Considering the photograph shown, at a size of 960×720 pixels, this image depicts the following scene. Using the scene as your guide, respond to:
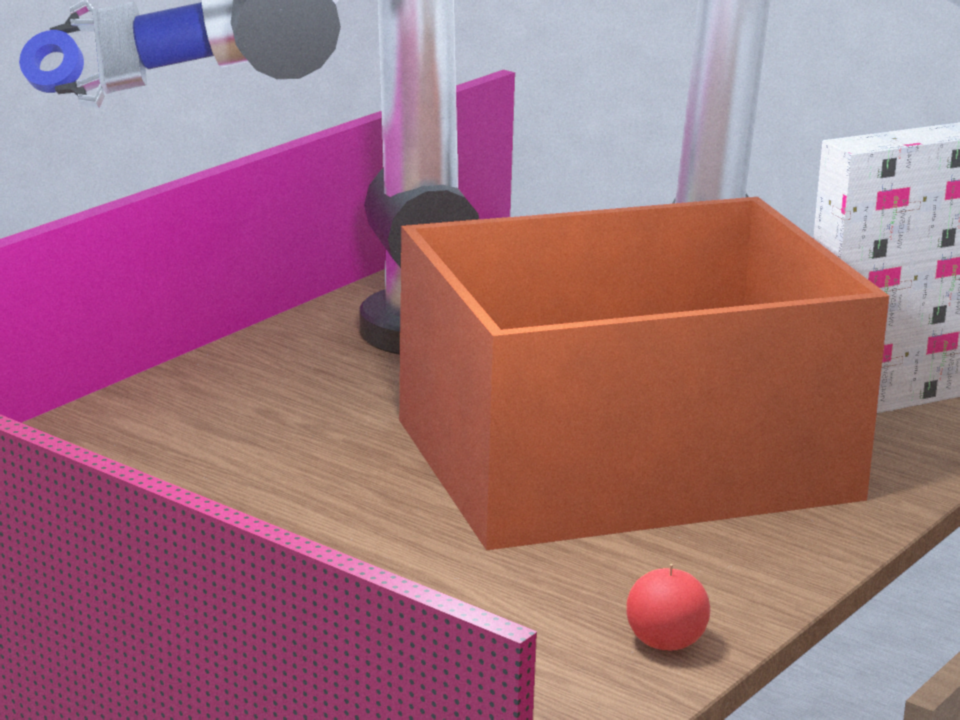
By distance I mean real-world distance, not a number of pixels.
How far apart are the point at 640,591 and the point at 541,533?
0.684ft

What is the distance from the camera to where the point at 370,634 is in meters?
1.57

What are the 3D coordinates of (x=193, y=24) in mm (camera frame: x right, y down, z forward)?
(-297, -348, 2211)

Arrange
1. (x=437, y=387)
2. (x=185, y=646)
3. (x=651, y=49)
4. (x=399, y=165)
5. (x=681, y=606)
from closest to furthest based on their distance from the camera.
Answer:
(x=185, y=646), (x=681, y=606), (x=437, y=387), (x=399, y=165), (x=651, y=49)

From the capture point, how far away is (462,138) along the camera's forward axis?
274.8 cm

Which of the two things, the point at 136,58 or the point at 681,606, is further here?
the point at 136,58

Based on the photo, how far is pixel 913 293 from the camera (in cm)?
228.1

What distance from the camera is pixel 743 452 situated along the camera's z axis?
2.06 metres

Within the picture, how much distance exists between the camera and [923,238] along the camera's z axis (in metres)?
2.26

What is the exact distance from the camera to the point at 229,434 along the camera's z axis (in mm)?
2231

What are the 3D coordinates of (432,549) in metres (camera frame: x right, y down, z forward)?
(-0.045, 0.179, 2.012)

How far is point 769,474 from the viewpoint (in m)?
2.08

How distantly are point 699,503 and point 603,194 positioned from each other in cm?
281.3

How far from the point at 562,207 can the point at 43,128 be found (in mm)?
1173

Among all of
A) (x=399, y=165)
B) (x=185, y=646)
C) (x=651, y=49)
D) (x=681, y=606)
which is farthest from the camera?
(x=651, y=49)

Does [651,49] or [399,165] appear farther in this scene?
[651,49]

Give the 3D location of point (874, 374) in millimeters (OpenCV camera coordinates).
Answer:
(383, 14, 2072)

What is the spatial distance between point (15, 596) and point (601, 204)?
10.298 feet

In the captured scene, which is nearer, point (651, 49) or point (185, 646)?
point (185, 646)

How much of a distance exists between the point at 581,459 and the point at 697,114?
1.833 feet

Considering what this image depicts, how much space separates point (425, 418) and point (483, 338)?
239 millimetres

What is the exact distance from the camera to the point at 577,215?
87.88 inches

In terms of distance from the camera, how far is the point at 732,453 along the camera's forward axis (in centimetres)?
205.7
